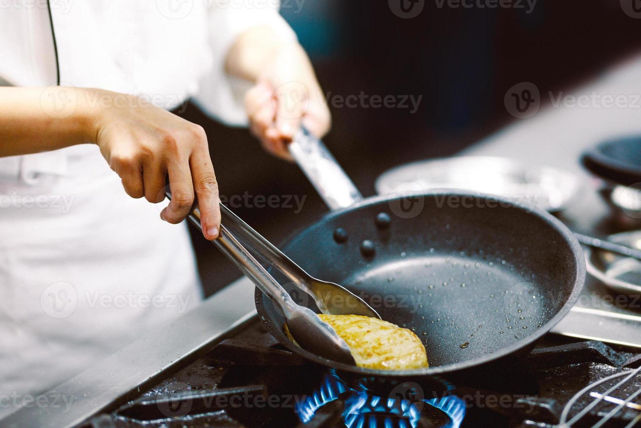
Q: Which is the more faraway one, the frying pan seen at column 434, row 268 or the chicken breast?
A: The frying pan sits farther back.
